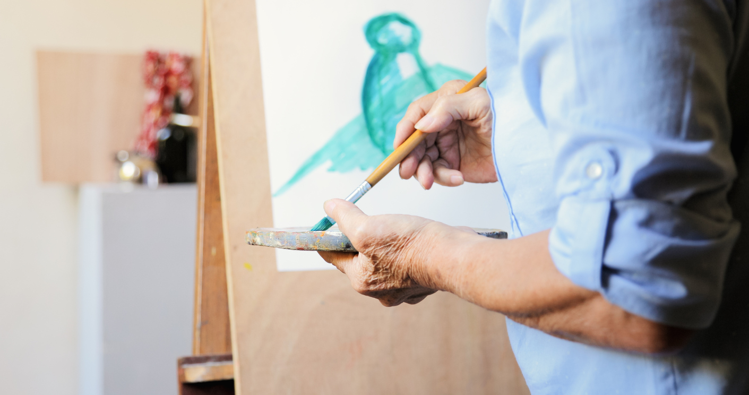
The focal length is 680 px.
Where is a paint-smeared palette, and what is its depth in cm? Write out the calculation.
Pixel: (320, 238)
Edge pixels: (246, 238), (506, 235)
Span in pixels = sqrt((506 - 246)**2 + (238 - 235)**2) = 260 px
Physical span ~ 22.2 cm
Depth = focal length * physical span / span in pixels = 680 * 22.2 / 260 = 58.1 cm
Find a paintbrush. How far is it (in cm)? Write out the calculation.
Pixel: (394, 159)
Edge pixels: (313, 231), (485, 70)
Span in pixels = sqrt((485 - 313)**2 + (231 - 70)**2) = 236 px
Physical span ~ 25.6 cm
Depth = focal length * physical span / span in pixels = 680 * 25.6 / 236 = 73.8 cm
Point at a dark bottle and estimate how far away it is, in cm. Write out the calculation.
Pixel: (177, 151)
Edge pixels: (174, 97), (178, 181)
Span in pixels = sqrt((178 - 174)**2 + (181 - 97)**2) = 84 px
Physical span ~ 23.4 cm
Depth = focal length * physical span / span in pixels = 680 * 23.4 / 84 = 189.4 cm
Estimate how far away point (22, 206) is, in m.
1.812
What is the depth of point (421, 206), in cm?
97.0
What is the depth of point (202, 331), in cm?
101.6
